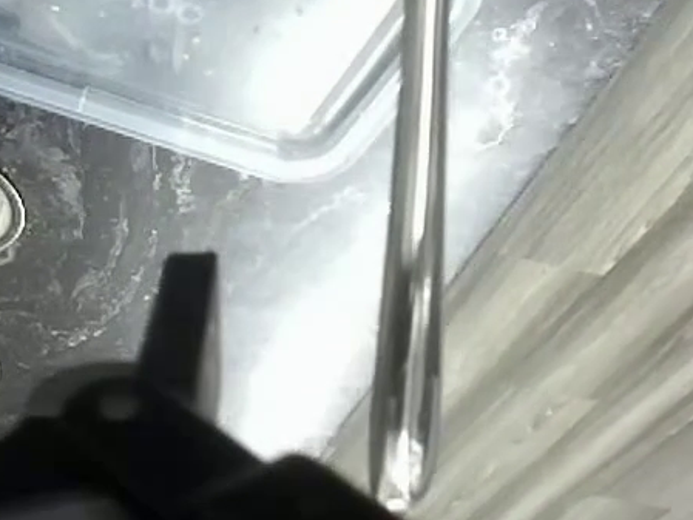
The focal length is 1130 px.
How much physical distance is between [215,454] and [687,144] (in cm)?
185.0

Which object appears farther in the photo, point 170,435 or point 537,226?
point 537,226

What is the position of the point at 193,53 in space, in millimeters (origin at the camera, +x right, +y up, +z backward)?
(-59, 80, -434)

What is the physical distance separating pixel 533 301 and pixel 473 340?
193 millimetres

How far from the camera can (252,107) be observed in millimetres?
458

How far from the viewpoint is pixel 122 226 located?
1.770ft

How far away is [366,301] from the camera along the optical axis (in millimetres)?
589

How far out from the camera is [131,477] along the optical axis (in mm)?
106

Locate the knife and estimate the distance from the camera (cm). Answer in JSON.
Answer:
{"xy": [426, 59], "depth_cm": 18.7}

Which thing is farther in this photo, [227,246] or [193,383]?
[227,246]

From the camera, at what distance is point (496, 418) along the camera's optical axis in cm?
272.9

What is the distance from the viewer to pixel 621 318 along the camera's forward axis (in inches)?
92.28

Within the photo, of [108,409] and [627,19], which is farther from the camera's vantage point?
[627,19]

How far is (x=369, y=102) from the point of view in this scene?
1.455 ft

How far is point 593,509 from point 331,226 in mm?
2828

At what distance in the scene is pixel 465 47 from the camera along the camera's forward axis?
0.43 m

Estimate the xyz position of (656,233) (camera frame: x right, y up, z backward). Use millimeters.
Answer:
(564, 50, -2080)

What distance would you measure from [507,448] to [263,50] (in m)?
2.52
